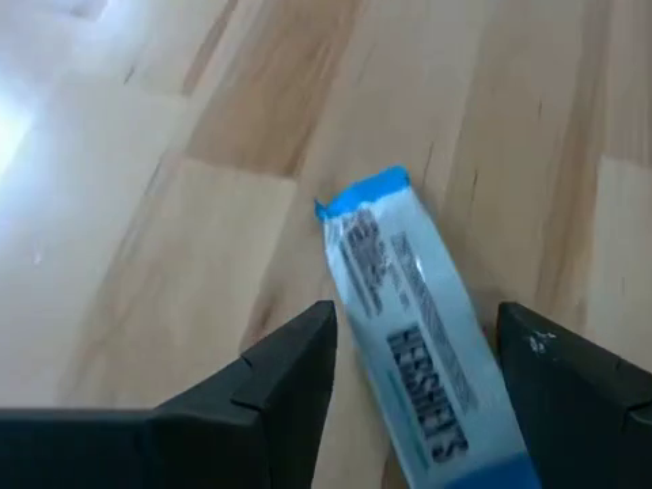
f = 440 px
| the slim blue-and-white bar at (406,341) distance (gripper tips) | 0.7 cm |
